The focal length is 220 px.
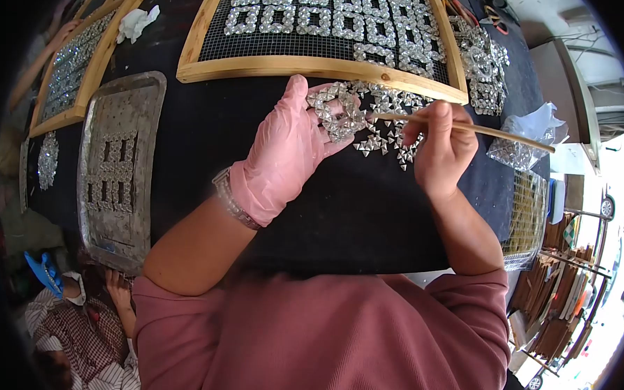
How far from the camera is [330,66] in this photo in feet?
0.758

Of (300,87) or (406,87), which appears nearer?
(300,87)

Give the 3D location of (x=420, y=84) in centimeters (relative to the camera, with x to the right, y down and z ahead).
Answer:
(14.9, -15.7, 24.4)

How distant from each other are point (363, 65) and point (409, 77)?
6.8cm

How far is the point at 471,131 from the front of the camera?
0.498 feet

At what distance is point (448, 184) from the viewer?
0.187 meters

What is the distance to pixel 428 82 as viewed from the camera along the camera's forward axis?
244mm

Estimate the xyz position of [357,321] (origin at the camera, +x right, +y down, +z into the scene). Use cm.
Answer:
(4.5, 12.8, 18.6)

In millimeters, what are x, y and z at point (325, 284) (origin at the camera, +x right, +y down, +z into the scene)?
(16, 112, 252)

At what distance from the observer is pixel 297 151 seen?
190 millimetres

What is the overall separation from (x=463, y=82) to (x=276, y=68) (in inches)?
11.45

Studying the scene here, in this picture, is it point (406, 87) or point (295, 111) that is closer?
point (295, 111)

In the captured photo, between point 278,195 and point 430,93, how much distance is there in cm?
25.9

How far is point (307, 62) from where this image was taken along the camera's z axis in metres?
0.225

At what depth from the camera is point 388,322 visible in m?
0.186

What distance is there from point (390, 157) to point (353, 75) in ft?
0.399

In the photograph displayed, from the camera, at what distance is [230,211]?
18.3 cm

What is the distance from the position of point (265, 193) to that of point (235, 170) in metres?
0.035

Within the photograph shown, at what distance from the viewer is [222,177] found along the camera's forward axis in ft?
0.627

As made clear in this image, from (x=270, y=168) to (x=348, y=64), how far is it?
175mm
